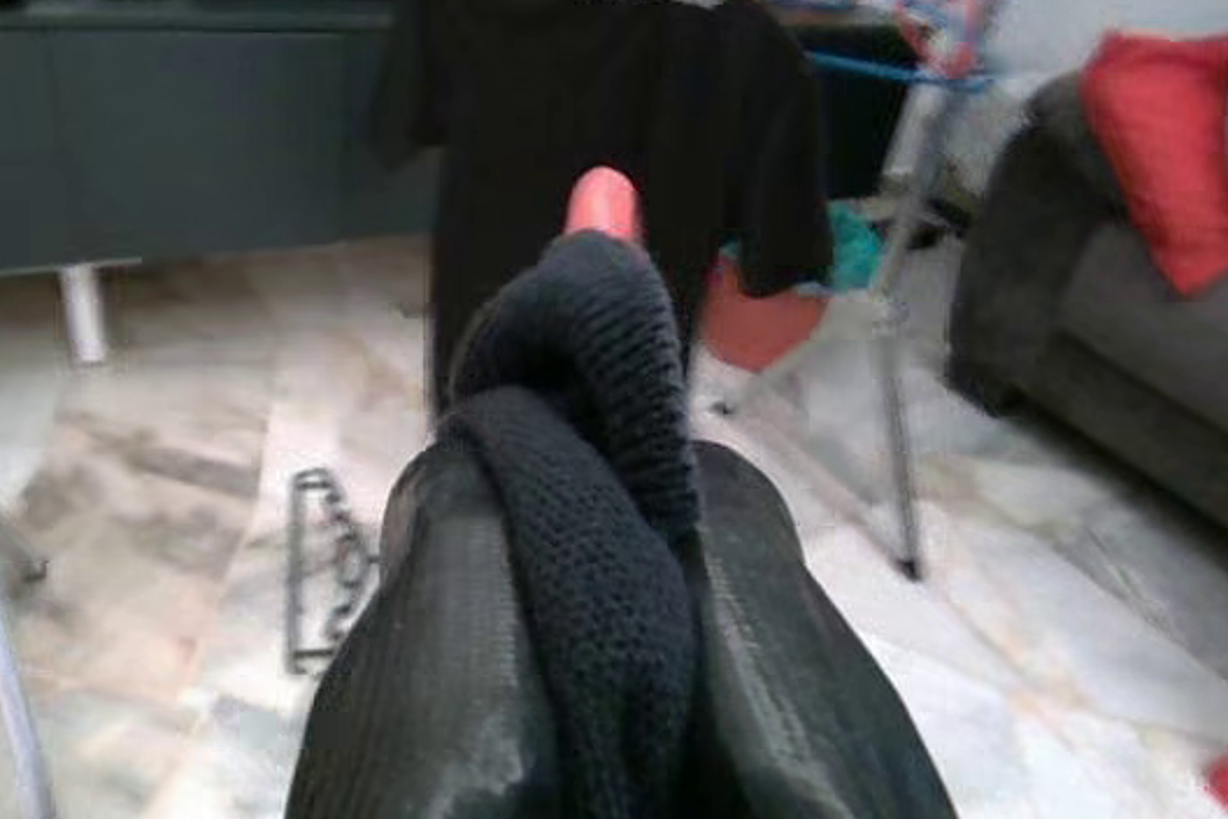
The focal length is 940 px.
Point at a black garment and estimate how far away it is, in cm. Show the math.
Pixel: (563, 47)
Edge pixels: (444, 166), (812, 86)
Apparent size = √((812 − 444)² + (166 − 86)²) = 377 px
Real size ≈ 35.7 cm
Depth = focal length × real size / apparent size = 940 × 35.7 / 377 = 89.0 cm
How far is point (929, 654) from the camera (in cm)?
115.7
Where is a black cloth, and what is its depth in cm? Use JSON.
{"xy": [570, 392], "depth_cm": 7.9}
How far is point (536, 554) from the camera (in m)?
0.065
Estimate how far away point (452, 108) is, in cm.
92.1
